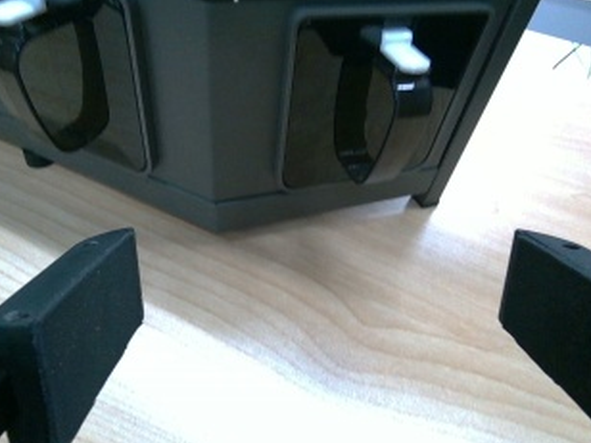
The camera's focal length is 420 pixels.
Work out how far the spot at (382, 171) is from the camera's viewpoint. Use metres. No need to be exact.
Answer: Estimated at 0.16 metres.
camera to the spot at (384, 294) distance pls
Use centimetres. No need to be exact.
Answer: It's 19 centimetres away.
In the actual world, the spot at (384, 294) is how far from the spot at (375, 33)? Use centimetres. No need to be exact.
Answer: Around 11 centimetres.
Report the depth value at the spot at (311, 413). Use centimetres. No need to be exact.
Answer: Approximately 14 centimetres.
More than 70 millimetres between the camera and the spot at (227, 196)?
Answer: Yes.
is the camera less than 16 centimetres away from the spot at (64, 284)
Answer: Yes.
